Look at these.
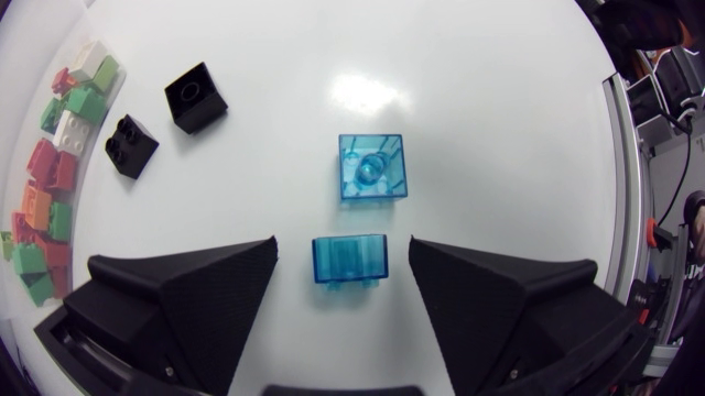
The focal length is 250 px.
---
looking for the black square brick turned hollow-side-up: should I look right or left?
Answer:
Left.
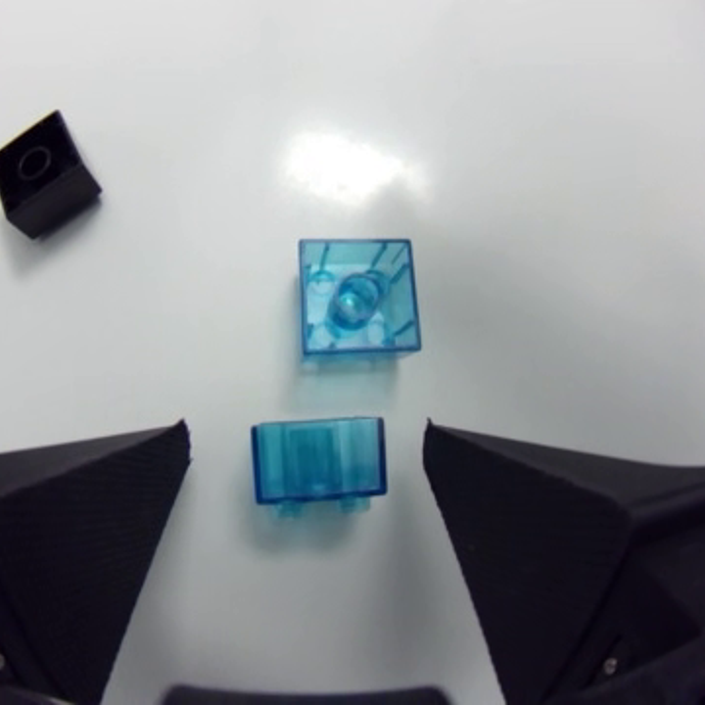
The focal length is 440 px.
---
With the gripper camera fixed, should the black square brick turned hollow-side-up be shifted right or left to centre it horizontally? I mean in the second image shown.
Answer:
Right.
